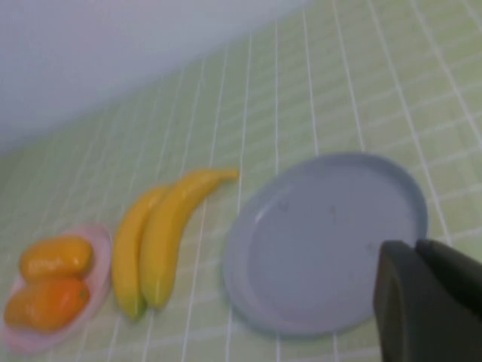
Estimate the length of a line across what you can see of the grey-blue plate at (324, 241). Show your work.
Actual span ≈ 19.2 cm
Edges: (259, 330), (380, 157)
Span in the image = √((380 − 259)² + (330 − 157)²) = 211 px
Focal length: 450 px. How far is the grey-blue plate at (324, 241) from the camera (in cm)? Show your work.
Depth = focal length × actual span / span in the image = 450 × 19.2 / 211 = 40.9 cm
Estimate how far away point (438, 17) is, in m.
0.545
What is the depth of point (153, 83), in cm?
85.9
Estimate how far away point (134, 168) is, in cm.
70.0
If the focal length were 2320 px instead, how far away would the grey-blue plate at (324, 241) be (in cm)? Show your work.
Depth = focal length × actual span / span in the image = 2320 × 19.2 / 211 = 211.1 cm
